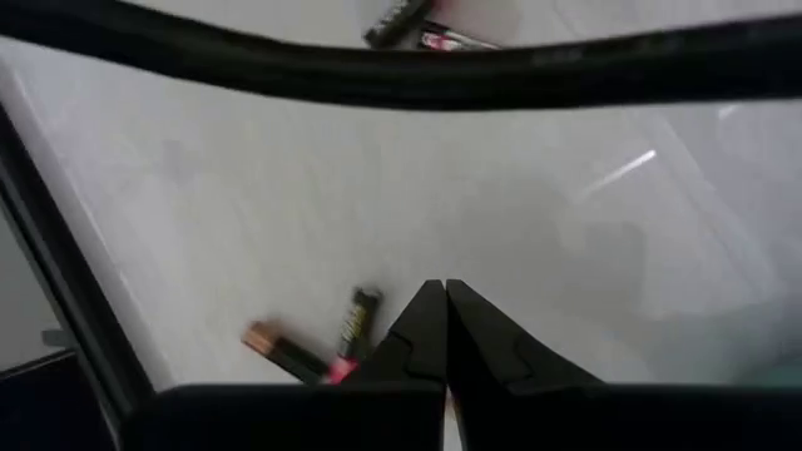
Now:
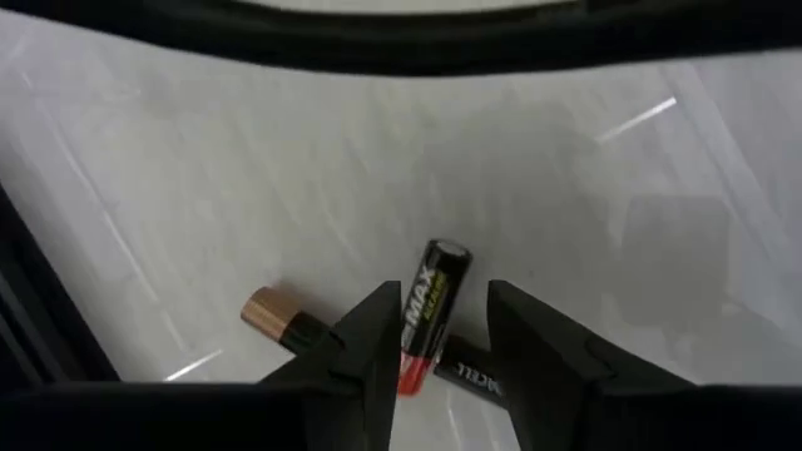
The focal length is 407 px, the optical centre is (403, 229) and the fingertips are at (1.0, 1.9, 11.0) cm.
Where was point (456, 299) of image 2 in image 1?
[375, 324]
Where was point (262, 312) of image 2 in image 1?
[257, 337]
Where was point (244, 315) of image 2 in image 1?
[244, 339]
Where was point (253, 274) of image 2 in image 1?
[246, 315]
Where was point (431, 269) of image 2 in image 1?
[357, 305]
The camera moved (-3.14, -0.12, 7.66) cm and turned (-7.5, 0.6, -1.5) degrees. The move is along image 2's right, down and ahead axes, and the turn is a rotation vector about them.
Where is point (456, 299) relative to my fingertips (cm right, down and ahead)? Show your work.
Match in image 1: (375, 324)
Lens distortion: small
Without the rotation = (375, 324) rotated by (7.5, -0.6, 1.5) degrees = (370, 268)
Disparity in x = 370 − 456 = -86 px
Pixels from centre = 370 − 403 = -33 px
Depth = (focal length × move right − pixels from centre × move ahead) ÷ disparity = (407 × (-3.14) − (-33) × 7.66) ÷ (-86) = (-1277.98 − (-252.78)) ÷ (-86) = -1025.2 ÷ (-86) = 11.9 cm
Right of the camera = (x − centre x) × depth ÷ focal length = (456 − 403) × 11.9 ÷ 407 = 1.5 cm
Down from the camera = (y − centre y) × depth ÷ focal length = (299 − 229) × 11.9 ÷ 407 = 2.0 cm
Offset = (right, down, depth) − fingertips = (1.5, 2.0, 11.9) − (1.0, 1.9, 11.0) = (0.5, 0.1, 0.9) cm
Between the fingers? maybe
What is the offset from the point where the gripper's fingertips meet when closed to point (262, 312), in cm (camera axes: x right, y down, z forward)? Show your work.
Match in image 1: (257, 337)
Lens distortion: small
Without the rotation = (257, 337) rotated by (7.5, -0.6, 1.5) degrees = (254, 278)
Disparity in y = 278 − 312 = -34 px
Pixels from centre = 278 − 229 = 49 px
Depth = (focal length × move down − pixels from centre × move ahead) ÷ disparity = (407 × (-0.12) − 49 × 7.66) ÷ (-34) = (-48.84 − 375.34) ÷ (-34) = -424.18 ÷ (-34) = 12.5 cm
Right of the camera = (x − centre x) × depth ÷ focal length = (262 − 403) × 12.5 ÷ 407 = -4.3 cm
Down from the camera = (y − centre y) × depth ÷ focal length = (312 − 229) × 12.5 ÷ 407 = 2.5 cm
Offset = (right, down, depth) − fingertips = (-4.3, 2.5, 12.5) − (1.0, 1.9, 11.0) = (-5.3, 0.6, 1.5) cm
Between the fingers? no
